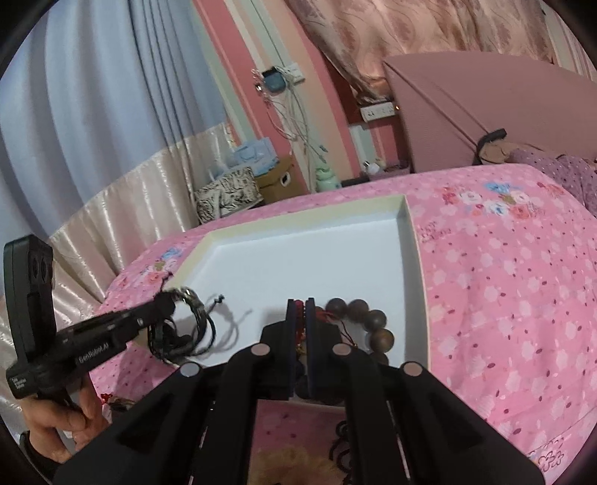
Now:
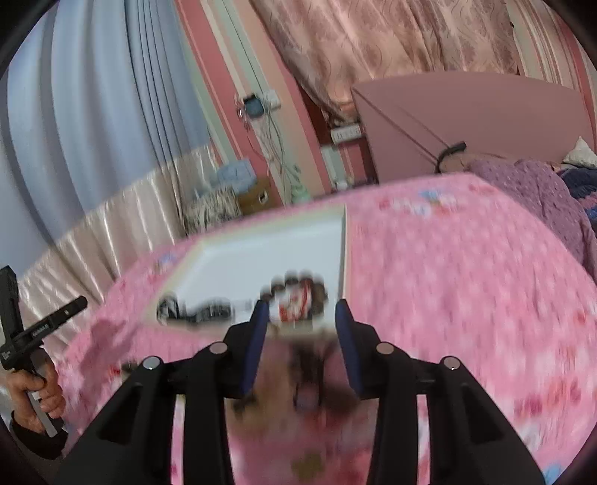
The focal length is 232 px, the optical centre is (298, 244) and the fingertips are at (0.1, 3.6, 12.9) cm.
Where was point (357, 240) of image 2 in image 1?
[424, 244]
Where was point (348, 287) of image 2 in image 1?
[424, 319]
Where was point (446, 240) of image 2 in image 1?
[534, 254]
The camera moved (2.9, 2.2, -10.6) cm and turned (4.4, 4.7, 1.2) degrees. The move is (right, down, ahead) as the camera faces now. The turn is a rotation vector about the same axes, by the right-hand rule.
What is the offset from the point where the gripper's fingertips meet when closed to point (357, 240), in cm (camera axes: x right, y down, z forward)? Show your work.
Match in image 1: (424, 244)
Lens distortion: too large to triangulate
Depth by eye ≈ 33.6 cm
Right of the camera ≈ 8.7 cm
Down from the camera ≈ -0.7 cm
Offset = (right, down, depth) - fingertips = (8.7, -0.7, 33.6) - (0.1, 3.6, 12.9) = (8.6, -4.3, 20.7) cm
Is that point where the fingertips would close? no
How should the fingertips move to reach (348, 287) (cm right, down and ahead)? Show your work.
Match in image 1: (424, 319)
Lens distortion: too large to triangulate
Depth by eye ≈ 26.2 cm
Right of the camera ≈ 5.8 cm
Down from the camera ≈ 4.9 cm
Offset = (right, down, depth) - fingertips = (5.8, 4.9, 26.2) - (0.1, 3.6, 12.9) = (5.7, 1.3, 13.3) cm
Is that point where the fingertips would close? no
